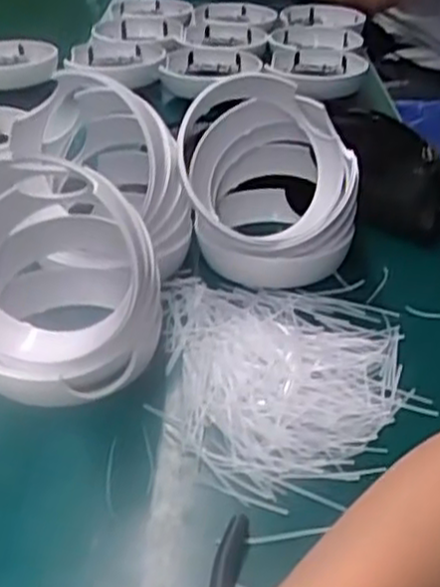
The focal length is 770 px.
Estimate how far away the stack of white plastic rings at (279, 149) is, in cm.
56.4
